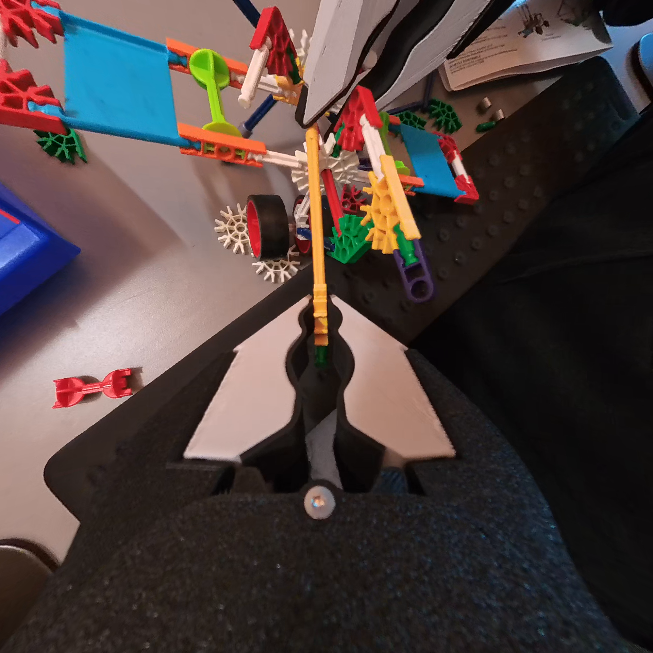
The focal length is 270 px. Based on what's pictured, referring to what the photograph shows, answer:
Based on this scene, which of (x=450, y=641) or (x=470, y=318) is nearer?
(x=450, y=641)

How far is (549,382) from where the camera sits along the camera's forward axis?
166mm

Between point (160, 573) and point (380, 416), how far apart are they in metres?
0.05

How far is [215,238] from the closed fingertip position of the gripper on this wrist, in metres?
0.12

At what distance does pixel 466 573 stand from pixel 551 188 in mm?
331

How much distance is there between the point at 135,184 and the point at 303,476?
0.25 meters

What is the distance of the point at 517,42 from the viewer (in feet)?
0.84

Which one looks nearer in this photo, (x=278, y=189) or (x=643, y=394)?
(x=643, y=394)

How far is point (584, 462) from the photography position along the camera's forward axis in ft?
0.48

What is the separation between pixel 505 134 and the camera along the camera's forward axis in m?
0.25

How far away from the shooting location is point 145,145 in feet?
0.67

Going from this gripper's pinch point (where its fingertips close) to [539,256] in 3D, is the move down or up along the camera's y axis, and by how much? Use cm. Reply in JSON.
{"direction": "up", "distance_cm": 3.7}

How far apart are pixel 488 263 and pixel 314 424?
20.1 cm

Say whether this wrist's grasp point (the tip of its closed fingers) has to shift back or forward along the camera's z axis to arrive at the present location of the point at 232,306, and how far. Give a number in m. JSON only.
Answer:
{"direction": "forward", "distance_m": 0.060}

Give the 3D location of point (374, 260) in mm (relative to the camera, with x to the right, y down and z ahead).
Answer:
(38, -52, 217)

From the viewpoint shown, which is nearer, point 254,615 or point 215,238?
point 254,615

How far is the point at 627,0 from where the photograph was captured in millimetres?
249

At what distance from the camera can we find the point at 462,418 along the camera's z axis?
7.2 cm

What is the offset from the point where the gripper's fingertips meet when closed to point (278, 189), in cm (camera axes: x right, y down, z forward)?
(-3.9, -9.6, 7.1)

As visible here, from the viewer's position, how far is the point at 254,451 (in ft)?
0.21

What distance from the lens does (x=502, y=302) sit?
0.687 feet

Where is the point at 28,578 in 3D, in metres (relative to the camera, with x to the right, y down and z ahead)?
(-0.186, 0.157, 0.171)

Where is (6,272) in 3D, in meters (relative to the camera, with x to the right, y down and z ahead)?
(-0.164, -0.028, 0.141)

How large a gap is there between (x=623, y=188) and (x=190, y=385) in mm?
279

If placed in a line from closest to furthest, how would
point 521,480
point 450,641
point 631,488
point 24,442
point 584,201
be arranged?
point 450,641 → point 521,480 → point 631,488 → point 24,442 → point 584,201

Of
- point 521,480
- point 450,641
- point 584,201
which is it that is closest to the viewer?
point 450,641

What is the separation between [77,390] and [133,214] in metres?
0.13
